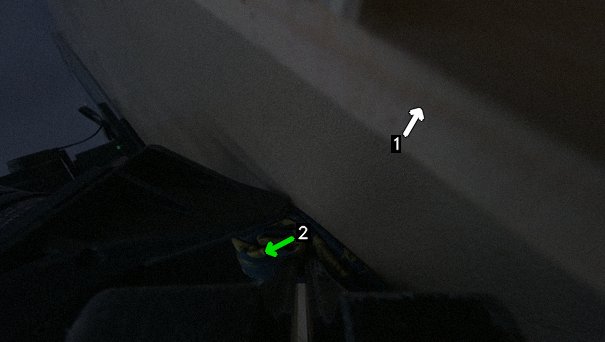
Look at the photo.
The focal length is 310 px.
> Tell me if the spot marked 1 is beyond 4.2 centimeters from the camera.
Yes.
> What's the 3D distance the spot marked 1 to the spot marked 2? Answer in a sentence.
That's roughly 9.5 centimeters.
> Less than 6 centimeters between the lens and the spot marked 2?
No.
